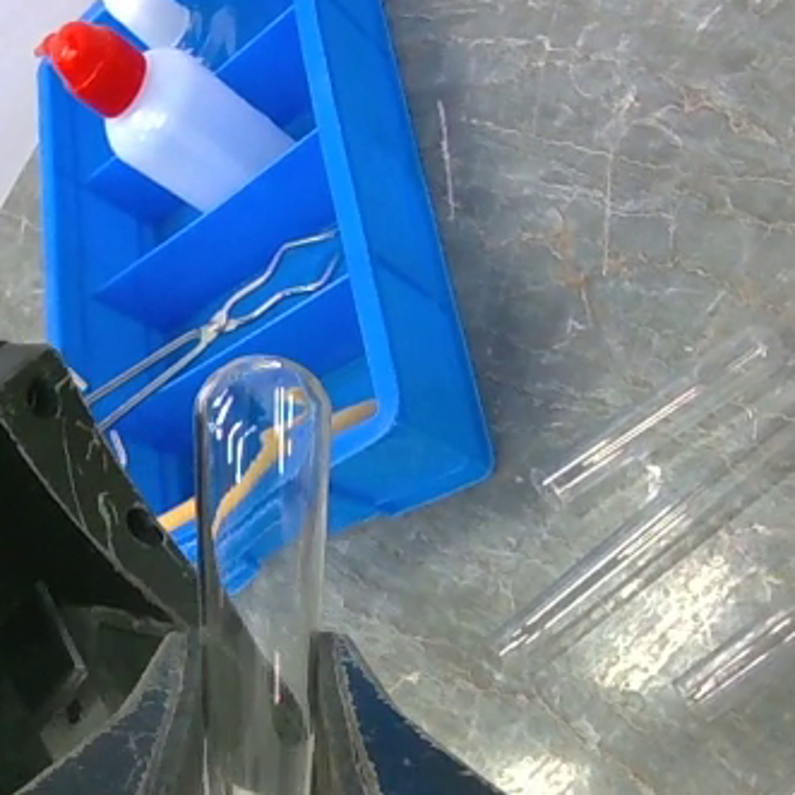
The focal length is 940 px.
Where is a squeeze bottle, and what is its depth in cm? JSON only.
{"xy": [178, 123], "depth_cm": 44.0}
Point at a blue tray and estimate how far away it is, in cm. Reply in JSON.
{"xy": [135, 267], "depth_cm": 50.2}
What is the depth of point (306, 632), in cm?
13.4
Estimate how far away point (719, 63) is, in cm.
37.7
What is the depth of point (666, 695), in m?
0.340
